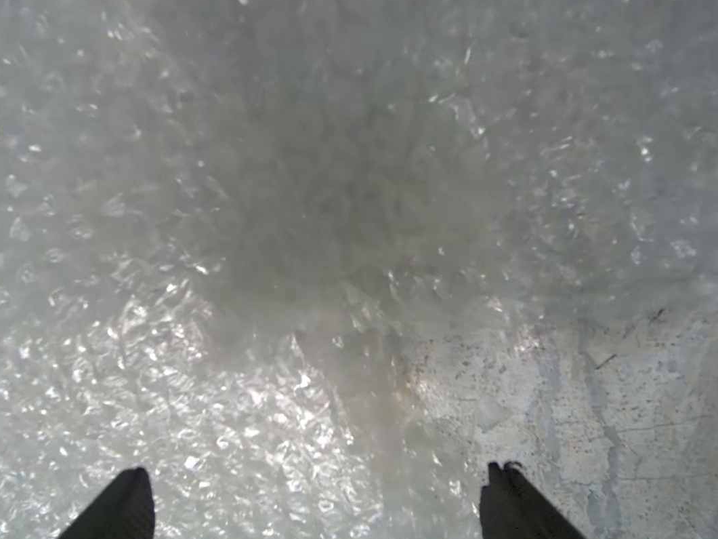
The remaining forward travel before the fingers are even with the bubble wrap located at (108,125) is 52 millimeters.
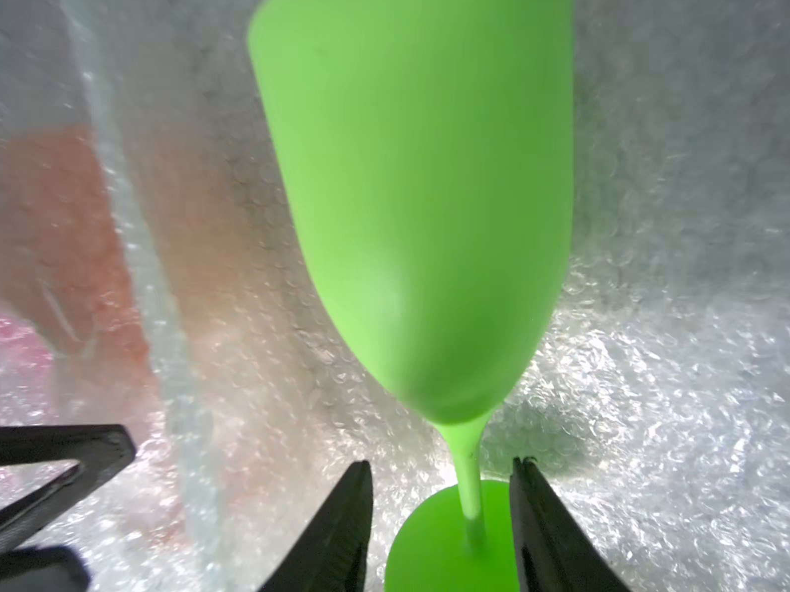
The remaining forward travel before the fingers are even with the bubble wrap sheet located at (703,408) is 30 millimeters.
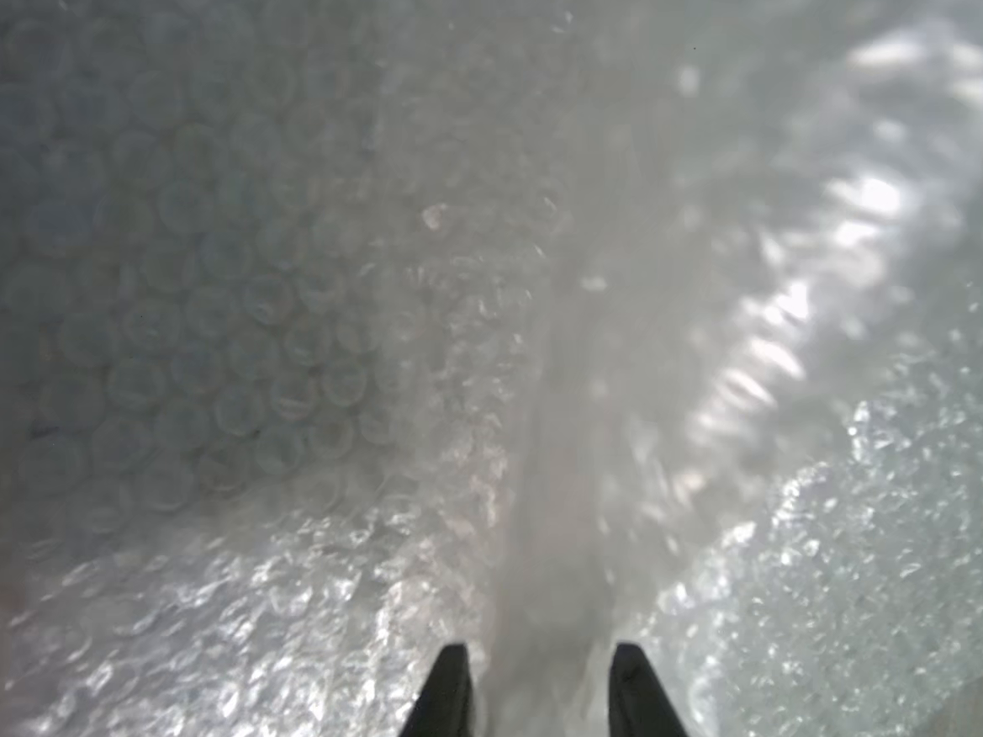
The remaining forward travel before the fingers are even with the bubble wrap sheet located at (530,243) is 70 millimeters.
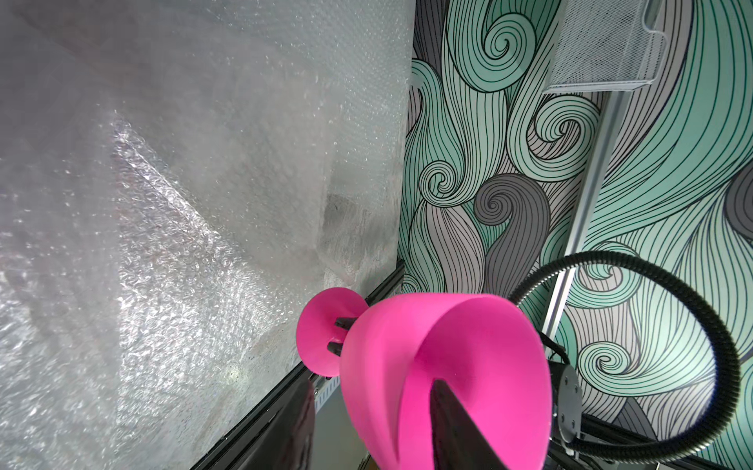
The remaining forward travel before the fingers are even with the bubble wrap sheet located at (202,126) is 176 millimeters.
